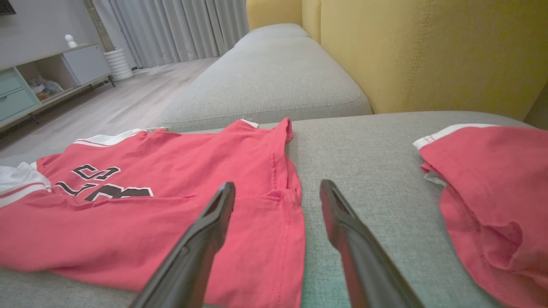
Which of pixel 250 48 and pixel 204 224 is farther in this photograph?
pixel 250 48

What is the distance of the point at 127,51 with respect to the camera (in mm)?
3204

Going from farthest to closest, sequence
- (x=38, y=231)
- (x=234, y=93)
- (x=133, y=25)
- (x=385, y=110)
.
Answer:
(x=133, y=25), (x=234, y=93), (x=385, y=110), (x=38, y=231)

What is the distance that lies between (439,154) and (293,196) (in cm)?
13.1

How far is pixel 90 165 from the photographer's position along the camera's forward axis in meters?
0.27

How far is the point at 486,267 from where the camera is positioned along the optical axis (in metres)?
0.12

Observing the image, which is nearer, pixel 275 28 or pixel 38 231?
pixel 38 231

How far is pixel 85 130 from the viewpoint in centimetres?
151.6

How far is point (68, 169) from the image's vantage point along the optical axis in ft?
0.88

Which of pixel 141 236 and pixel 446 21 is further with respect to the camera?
pixel 446 21

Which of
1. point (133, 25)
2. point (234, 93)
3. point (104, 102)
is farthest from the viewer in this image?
point (133, 25)

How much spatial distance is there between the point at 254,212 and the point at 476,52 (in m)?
0.47

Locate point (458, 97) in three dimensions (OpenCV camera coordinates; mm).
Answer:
(355, -143, 394)

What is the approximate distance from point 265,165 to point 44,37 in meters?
3.26

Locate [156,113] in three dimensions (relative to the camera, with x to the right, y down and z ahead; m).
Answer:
(-0.882, -0.431, 1.562)

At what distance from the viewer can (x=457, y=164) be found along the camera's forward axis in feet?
0.51

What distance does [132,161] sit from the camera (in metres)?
0.27

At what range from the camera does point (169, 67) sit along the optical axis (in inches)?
122.81

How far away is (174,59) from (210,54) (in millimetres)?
603

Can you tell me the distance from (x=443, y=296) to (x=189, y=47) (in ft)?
13.05

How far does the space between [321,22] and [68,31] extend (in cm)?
290.8

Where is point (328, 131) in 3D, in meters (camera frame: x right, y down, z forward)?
(0.074, -0.054, 0.289)

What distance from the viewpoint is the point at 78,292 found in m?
0.14
